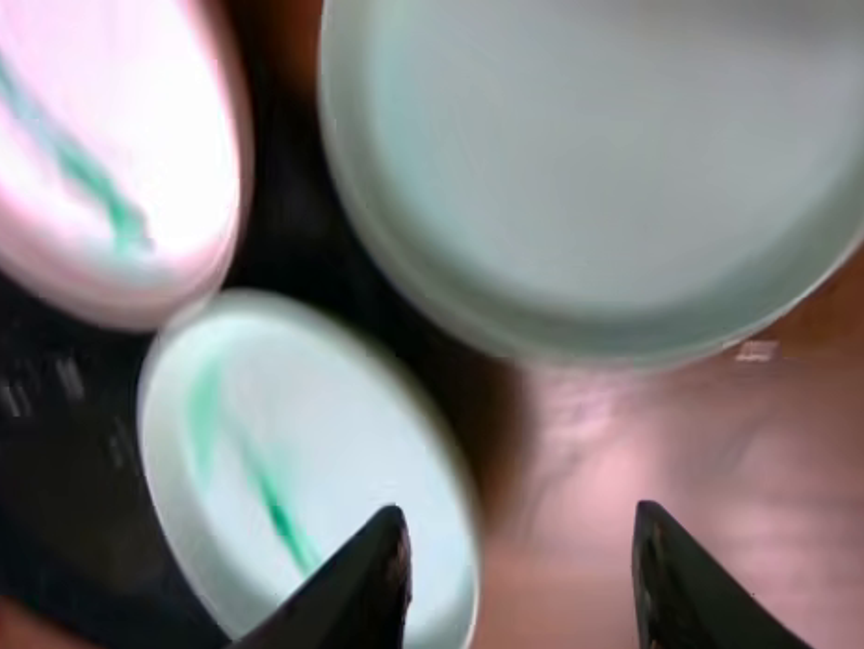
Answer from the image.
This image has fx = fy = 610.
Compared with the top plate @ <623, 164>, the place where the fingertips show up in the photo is lower.
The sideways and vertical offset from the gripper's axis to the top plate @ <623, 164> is 3.7 cm right and 3.9 cm up.
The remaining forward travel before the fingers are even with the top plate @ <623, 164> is 13.2 cm.
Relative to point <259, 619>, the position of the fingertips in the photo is higher.
